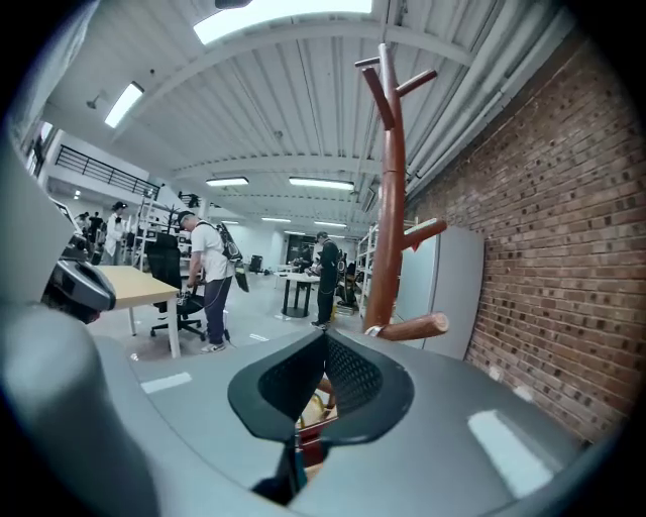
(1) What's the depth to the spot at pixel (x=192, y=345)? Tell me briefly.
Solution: The distance between the lens and the spot at pixel (x=192, y=345) is 121.7cm.
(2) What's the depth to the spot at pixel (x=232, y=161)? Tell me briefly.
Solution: The distance between the lens and the spot at pixel (x=232, y=161) is 261.9cm.
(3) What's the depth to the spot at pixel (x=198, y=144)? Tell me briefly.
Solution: The distance between the lens and the spot at pixel (x=198, y=144) is 203.0cm.
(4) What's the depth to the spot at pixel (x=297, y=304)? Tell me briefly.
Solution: The distance between the lens and the spot at pixel (x=297, y=304) is 324.3cm.
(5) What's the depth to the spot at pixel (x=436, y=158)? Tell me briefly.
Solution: The distance between the lens and the spot at pixel (x=436, y=158) is 139.1cm.
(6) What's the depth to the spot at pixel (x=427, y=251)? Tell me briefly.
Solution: The distance between the lens and the spot at pixel (x=427, y=251) is 100.9cm.
